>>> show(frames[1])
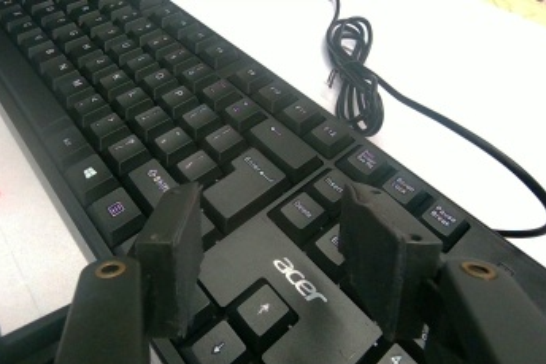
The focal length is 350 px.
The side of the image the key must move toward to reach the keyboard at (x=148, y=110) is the left.
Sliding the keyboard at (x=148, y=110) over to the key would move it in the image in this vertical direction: down.
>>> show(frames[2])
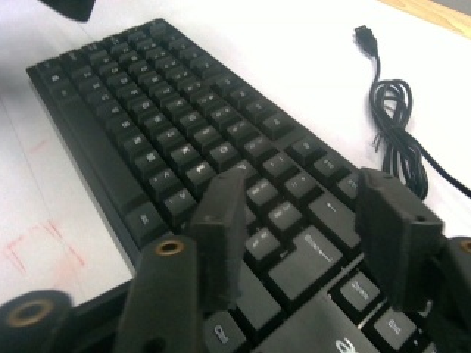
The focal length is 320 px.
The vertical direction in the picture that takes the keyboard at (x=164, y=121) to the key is down.
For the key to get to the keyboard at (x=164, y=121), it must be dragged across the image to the left.
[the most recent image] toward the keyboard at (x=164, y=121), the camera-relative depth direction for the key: farther
